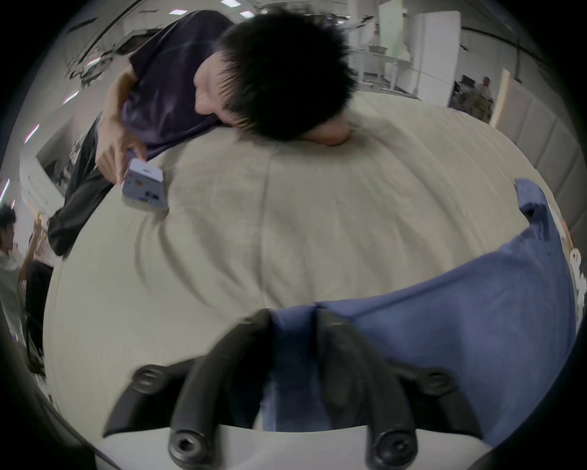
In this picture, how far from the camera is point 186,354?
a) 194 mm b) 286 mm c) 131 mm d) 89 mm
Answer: d) 89 mm
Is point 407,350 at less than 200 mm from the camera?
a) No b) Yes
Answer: b) Yes
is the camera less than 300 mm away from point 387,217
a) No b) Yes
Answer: b) Yes
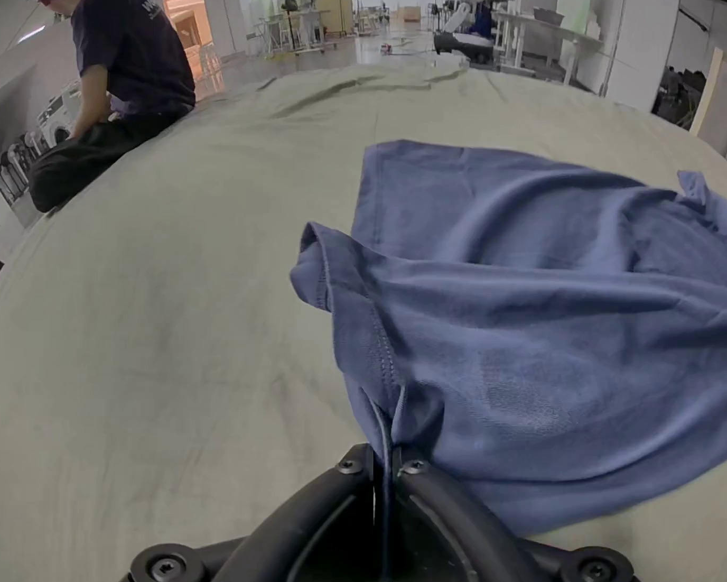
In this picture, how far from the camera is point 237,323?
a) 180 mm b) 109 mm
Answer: a) 180 mm
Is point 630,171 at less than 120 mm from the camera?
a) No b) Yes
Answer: a) No
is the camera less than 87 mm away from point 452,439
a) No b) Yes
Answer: a) No
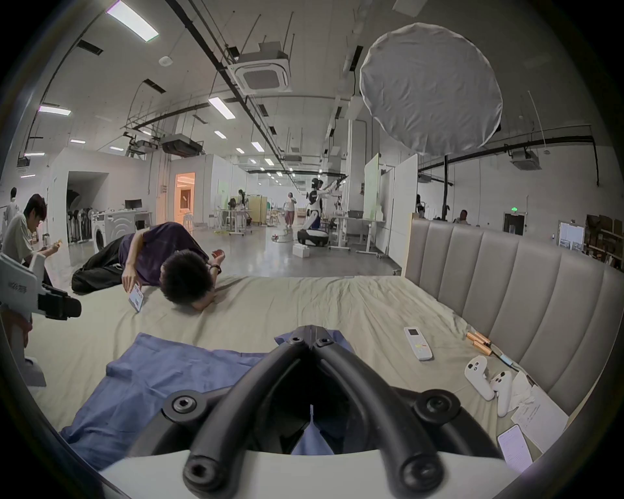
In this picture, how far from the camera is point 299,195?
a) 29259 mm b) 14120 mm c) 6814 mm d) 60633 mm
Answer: c) 6814 mm
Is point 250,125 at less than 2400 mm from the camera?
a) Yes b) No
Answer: b) No
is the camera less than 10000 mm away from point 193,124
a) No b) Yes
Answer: b) Yes
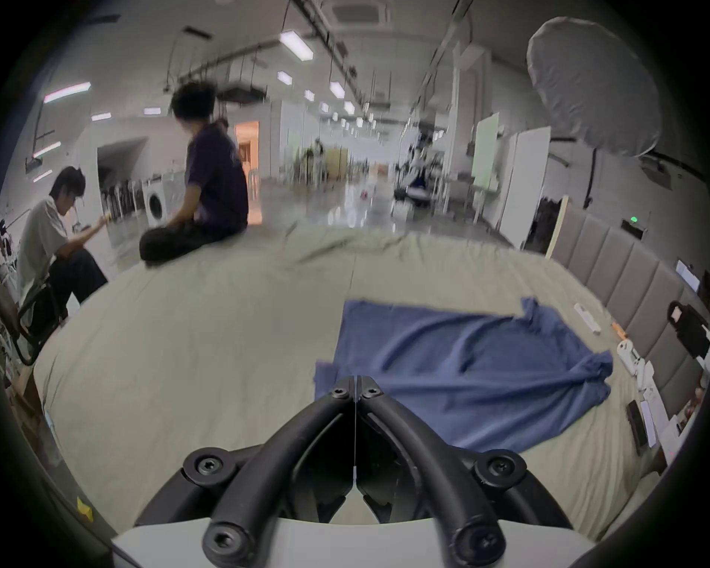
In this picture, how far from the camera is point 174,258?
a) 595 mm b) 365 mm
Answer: a) 595 mm
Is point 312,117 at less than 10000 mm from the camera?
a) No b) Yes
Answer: b) Yes
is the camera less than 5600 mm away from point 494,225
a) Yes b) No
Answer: a) Yes
